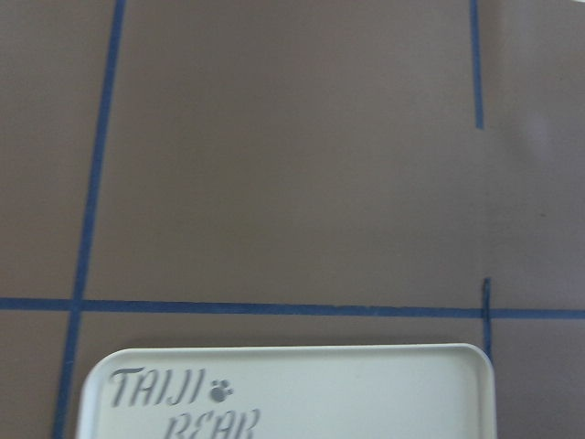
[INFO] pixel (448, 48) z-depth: 50.1 cm
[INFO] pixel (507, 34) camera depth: 52.3 cm
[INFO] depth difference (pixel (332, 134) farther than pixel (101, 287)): 7.4 cm
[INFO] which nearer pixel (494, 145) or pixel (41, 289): pixel (41, 289)
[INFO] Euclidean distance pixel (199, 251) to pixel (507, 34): 45.5 cm
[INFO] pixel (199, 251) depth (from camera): 39.9 cm
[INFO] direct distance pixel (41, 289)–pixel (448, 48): 49.6 cm
